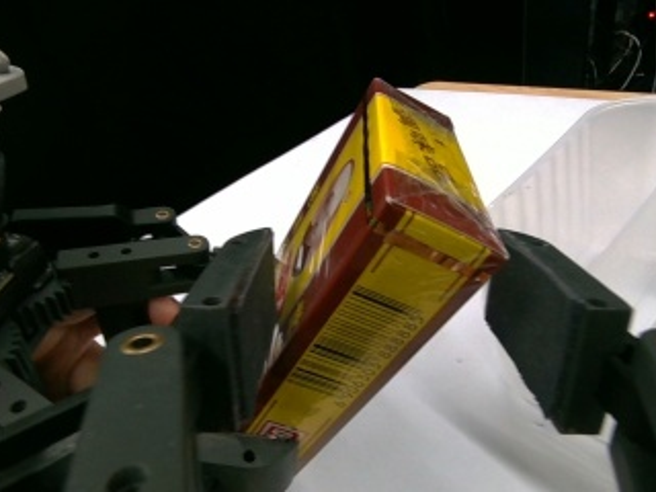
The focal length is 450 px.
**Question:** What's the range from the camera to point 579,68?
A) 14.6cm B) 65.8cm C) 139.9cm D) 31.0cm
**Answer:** C

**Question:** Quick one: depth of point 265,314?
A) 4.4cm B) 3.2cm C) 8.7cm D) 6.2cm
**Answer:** C

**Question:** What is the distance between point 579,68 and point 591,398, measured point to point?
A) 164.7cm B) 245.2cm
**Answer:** A

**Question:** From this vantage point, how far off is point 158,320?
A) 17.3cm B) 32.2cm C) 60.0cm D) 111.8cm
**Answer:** A

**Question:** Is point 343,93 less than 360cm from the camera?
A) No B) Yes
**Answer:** B

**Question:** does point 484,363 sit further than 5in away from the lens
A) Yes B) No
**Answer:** A

